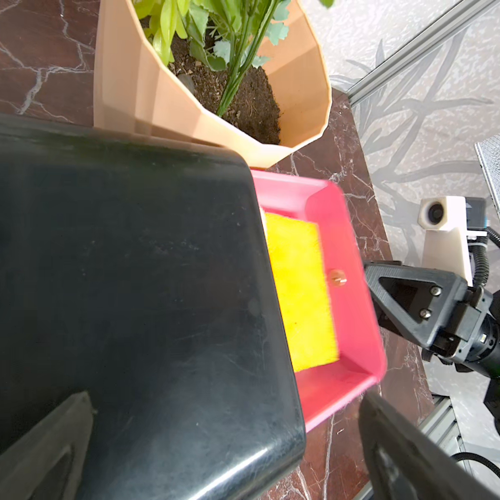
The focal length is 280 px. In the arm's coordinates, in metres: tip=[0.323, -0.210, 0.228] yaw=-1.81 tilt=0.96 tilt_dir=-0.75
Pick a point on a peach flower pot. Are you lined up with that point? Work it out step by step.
Peach flower pot: pixel (145, 103)
Spot straight below the gripper: (181, 395)
Error right in the picture: about -0.017 m
Error up in the picture: about 0.165 m
Picture right, in the arm's axes = (cos(yaw), sin(yaw)) = (cos(-1.81), sin(-1.81)) = (-0.237, -0.972)
Picture up, in the arm's axes = (-sin(yaw), cos(yaw)) = (0.972, -0.237)
Move = error right * picture right + error up * picture up = -0.017 * (-0.237, -0.972) + 0.165 * (0.972, -0.237) = (0.164, -0.023) m
Target = tip + move = (0.323, -0.210) + (0.164, -0.023) = (0.487, -0.233) m
Length of the move = sqrt(0.164^2 + (-0.023)^2) = 0.166 m
Lined up (within 0.02 m)? 0.166 >= 0.02, so no
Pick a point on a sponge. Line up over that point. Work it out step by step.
Sponge: pixel (292, 236)
Spot straight below the gripper: (181, 395)
Error right in the picture: about 0.140 m
Error up in the picture: about 0.113 m
Picture right, in the arm's axes = (cos(yaw), sin(yaw)) = (cos(-1.81), sin(-1.81)) = (-0.237, -0.972)
Picture up, in the arm's axes = (-sin(yaw), cos(yaw)) = (0.972, -0.237)
Move = error right * picture right + error up * picture up = 0.140 * (-0.237, -0.972) + 0.113 * (0.972, -0.237) = (0.077, -0.163) m
Target = tip + move = (0.323, -0.210) + (0.077, -0.163) = (0.400, -0.373) m
Length of the move = sqrt(0.077^2 + (-0.163)^2) = 0.180 m
Already lined up (within 0.02 m)? 0.180 >= 0.02, so no
